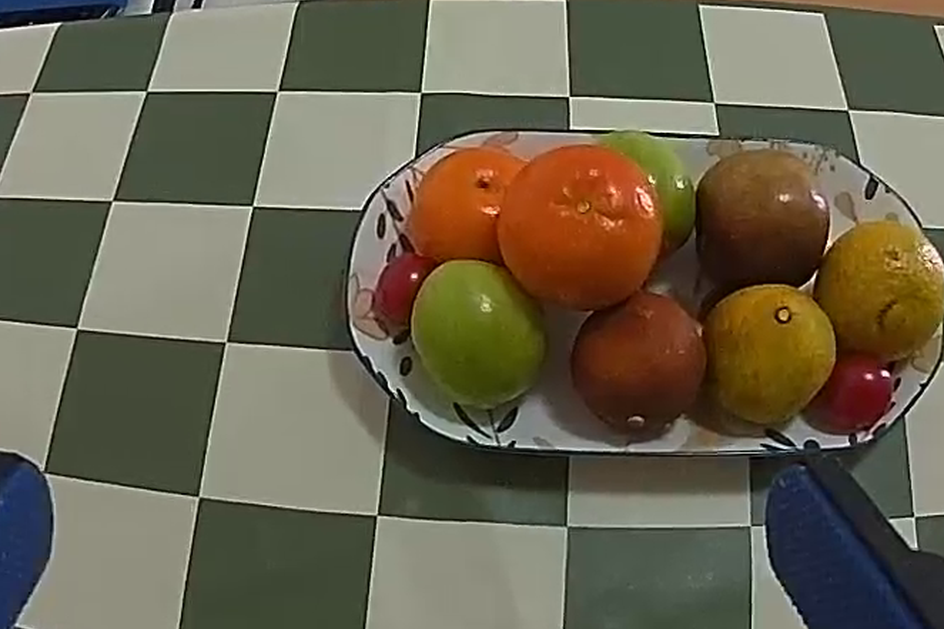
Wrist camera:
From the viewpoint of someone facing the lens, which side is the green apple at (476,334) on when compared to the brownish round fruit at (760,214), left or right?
right

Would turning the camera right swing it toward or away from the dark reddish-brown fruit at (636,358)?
toward

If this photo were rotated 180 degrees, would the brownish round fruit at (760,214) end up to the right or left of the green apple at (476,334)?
left

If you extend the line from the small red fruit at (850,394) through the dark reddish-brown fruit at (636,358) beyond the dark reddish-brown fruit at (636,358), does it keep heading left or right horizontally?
left

